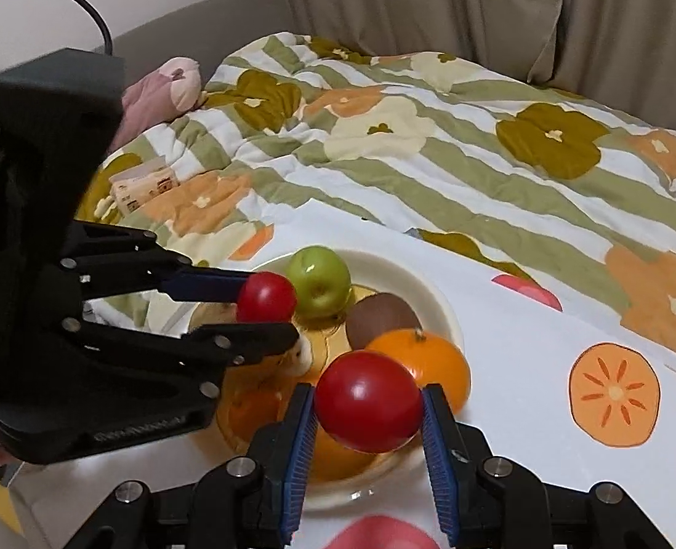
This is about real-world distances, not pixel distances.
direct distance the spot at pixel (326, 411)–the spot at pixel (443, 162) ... 673 millimeters
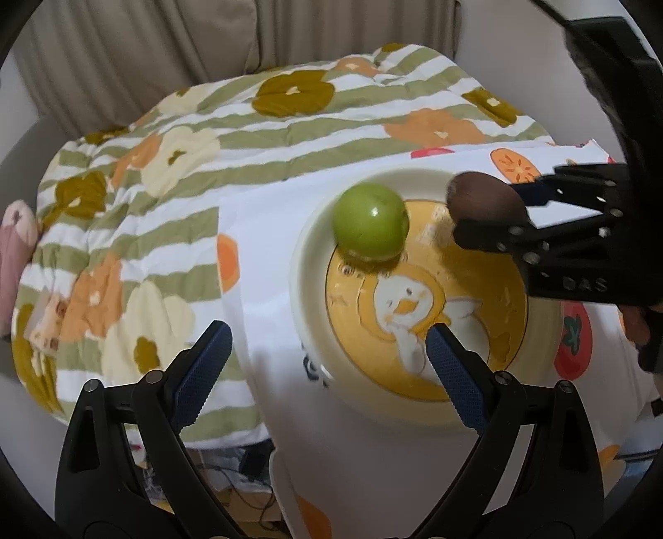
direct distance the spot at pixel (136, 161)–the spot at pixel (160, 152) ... 94 millimeters
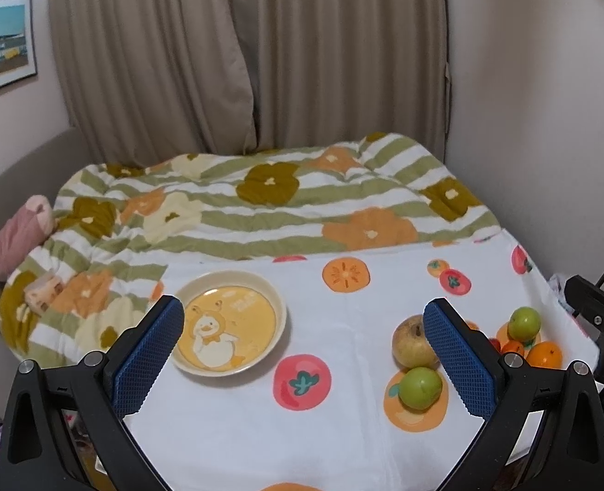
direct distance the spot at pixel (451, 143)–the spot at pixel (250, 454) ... 1539 millimeters
